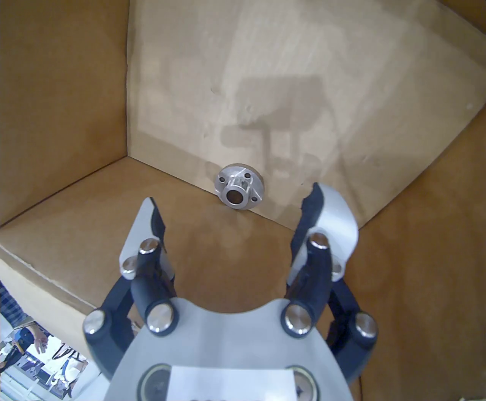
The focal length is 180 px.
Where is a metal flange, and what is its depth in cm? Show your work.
Pixel: (237, 187)
Endpoints: (214, 186), (264, 186)
Size in the image = 264 - 214 = 50 px
Physical size ≈ 5.6 cm
Depth = focal length * physical size / size in the image = 180 * 5.6 / 50 = 20.2 cm
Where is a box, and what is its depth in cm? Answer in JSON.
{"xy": [265, 75], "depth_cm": 14.3}
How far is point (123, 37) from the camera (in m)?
0.149
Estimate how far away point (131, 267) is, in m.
0.079
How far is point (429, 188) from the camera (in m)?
0.134
